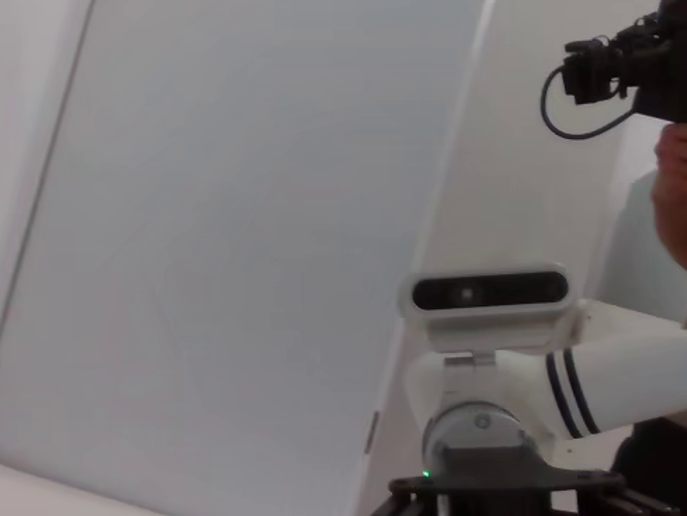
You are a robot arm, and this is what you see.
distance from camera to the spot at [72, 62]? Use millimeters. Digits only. 880
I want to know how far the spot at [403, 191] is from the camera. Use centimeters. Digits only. 85.5
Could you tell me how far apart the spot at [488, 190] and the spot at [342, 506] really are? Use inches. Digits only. 17.8
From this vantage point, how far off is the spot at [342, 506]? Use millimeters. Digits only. 831
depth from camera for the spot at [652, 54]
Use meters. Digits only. 0.732
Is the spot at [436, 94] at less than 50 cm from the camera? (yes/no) no
